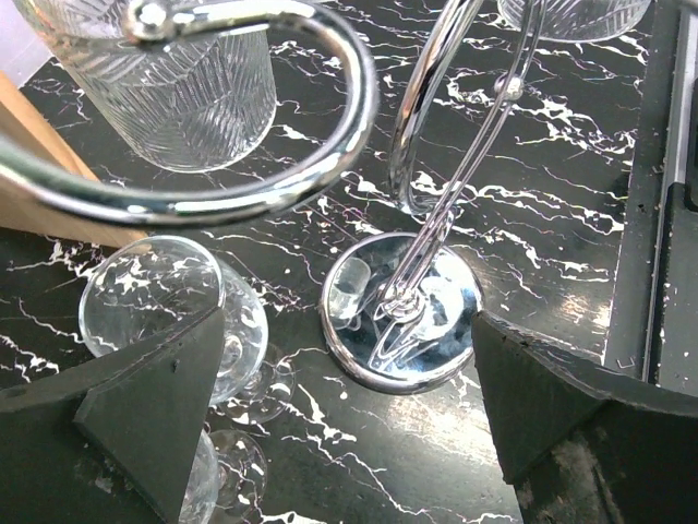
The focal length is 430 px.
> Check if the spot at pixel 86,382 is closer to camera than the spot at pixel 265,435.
Yes.
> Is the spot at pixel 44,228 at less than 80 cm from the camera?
Yes.
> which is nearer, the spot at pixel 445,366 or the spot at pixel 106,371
spot at pixel 106,371
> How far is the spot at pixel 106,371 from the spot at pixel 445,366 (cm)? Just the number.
29.9
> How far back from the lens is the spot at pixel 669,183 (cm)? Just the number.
44.5
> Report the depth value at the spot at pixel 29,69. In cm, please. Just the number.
52.0
